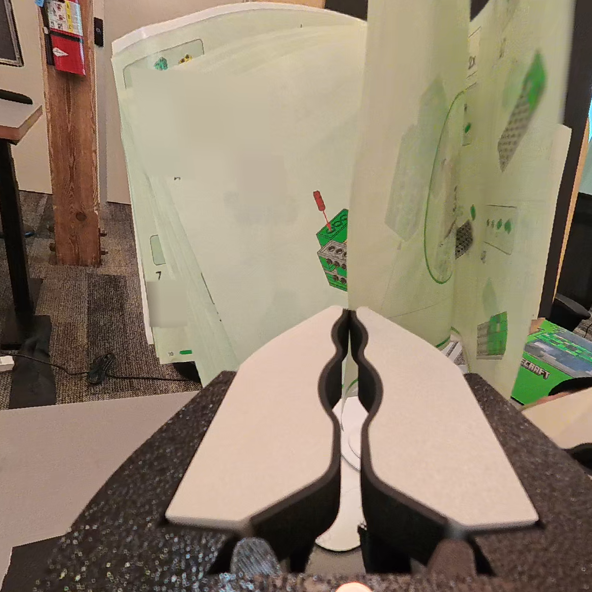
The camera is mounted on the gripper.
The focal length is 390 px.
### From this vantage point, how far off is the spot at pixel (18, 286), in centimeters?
165.1 cm

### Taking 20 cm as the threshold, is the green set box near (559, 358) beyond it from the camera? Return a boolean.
True

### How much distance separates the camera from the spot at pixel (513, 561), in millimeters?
50 mm

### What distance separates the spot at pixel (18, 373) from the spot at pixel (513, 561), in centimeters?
166.8 cm

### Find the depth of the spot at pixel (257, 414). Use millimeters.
84 mm

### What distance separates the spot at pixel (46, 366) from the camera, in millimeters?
1468 mm

